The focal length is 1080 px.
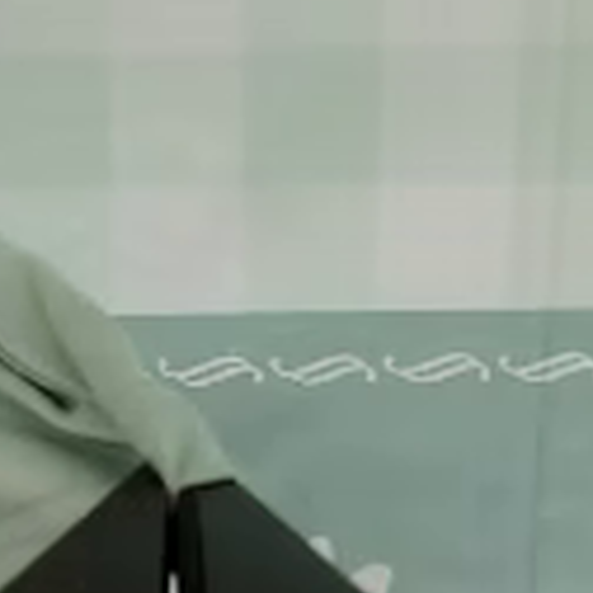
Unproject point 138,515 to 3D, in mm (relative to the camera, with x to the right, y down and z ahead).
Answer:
(-24, 33, 162)

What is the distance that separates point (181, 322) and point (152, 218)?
0.034m

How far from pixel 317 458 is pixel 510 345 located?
0.232 feet

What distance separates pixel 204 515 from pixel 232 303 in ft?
0.586

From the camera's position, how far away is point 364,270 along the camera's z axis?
341 millimetres

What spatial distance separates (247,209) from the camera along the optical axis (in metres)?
0.333

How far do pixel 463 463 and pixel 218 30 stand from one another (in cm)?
15.7

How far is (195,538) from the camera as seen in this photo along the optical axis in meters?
0.165

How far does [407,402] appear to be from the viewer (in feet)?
1.150

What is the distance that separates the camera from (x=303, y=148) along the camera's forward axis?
0.331 metres

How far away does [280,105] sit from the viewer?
1.073 ft

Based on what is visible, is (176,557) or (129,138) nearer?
(176,557)

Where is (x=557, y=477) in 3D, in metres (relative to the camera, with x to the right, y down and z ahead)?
(0.084, 0.059, 0.364)

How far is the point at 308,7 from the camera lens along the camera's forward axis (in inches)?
12.63

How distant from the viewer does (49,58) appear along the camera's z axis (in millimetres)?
315

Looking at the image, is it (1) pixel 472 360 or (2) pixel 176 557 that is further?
(1) pixel 472 360

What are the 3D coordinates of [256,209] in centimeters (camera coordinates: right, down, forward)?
(-1.2, -2.7, 33.4)

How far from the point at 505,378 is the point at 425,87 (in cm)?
9.6

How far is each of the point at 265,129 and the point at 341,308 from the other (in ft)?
0.200

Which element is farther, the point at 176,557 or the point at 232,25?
the point at 232,25

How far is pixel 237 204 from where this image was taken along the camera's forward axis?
1.091 ft
